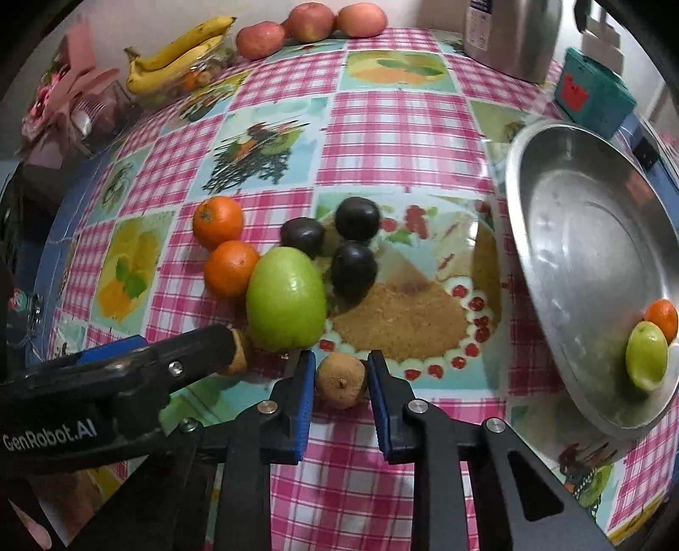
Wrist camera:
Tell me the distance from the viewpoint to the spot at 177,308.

Roughly 15.7 centimeters from the viewpoint.

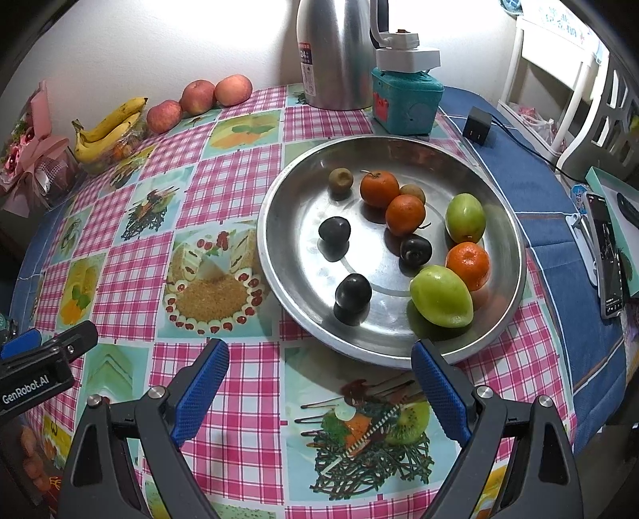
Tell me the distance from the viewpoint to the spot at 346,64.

Roughly 25.0 centimeters from the viewpoint.

